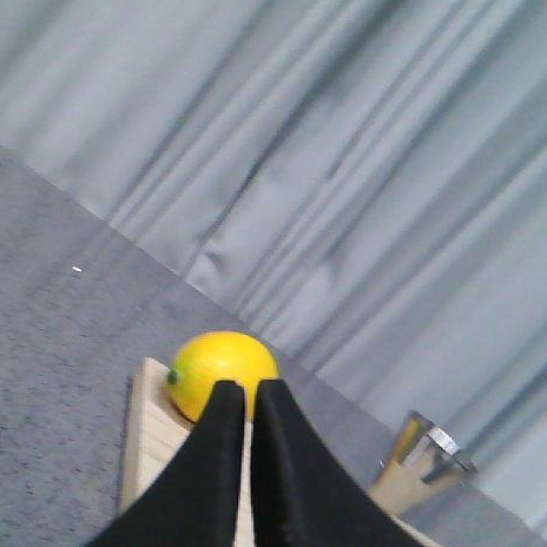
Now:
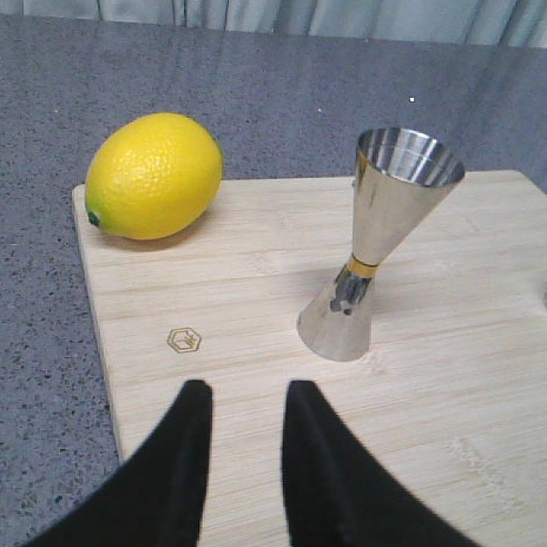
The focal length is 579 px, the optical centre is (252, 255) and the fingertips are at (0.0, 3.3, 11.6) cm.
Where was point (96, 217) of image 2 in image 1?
[177, 376]
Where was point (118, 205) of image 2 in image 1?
[199, 374]
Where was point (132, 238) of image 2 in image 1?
[178, 413]
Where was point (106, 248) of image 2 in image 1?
[159, 408]
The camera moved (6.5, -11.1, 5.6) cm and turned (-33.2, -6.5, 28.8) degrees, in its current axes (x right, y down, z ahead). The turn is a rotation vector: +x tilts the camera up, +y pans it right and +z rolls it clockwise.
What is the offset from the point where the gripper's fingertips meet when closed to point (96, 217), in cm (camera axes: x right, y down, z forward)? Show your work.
Match in image 1: (177, 376)
Lens distortion: small
Without the rotation = (177, 376) rotated by (33.2, 6.5, -28.8) degrees = (223, 49)
Shift in y = 49 - 217 = -168 px
Pixels from centre = 49 - 255 = -206 px
Depth = (focal length * move down - pixels from centre * move ahead) / shift = (579 * (-11.1) - (-206) * 5.6) / (-168) = (-6426.9 - (-1153.6)) / (-168) = -5273.3 / (-168) = 31.4 cm
Right of the camera = (x - centre x) * depth / focal length = (96 - 252) * 31.4 / 579 = -8.5 cm
Down from the camera = (y - centre y) * depth / focal length = (217 - 255) * 31.4 / 579 = -2.1 cm
From the fingertips = (right, down, depth) - fingertips = (-8.5, -2.1, 31.4) - (0.0, 3.3, 11.6) = (-8.5, -5.4, 19.8) cm
If I closed now, would that point be between the fingertips? no
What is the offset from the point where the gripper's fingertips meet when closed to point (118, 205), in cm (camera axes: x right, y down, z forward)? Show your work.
Match in image 1: (199, 374)
Lens distortion: small
Without the rotation = (199, 374) rotated by (33.2, 6.5, -28.8) degrees = (242, 35)
Shift in y = 35 - 205 = -170 px
Pixels from centre = 35 - 255 = -220 px
Depth = (focal length * move down - pixels from centre * move ahead) / shift = (579 * (-11.1) - (-220) * 5.6) / (-170) = (-6426.9 - (-1232)) / (-170) = -5194.9 / (-170) = 30.6 cm
Right of the camera = (x - centre x) * depth / focal length = (118 - 252) * 30.6 / 579 = -7.1 cm
Down from the camera = (y - centre y) * depth / focal length = (205 - 255) * 30.6 / 579 = -2.6 cm
From the fingertips = (right, down, depth) - fingertips = (-7.1, -2.6, 30.6) - (0.0, 3.3, 11.6) = (-7.1, -5.9, 19.0) cm
If I closed now, would that point be between the fingertips? no
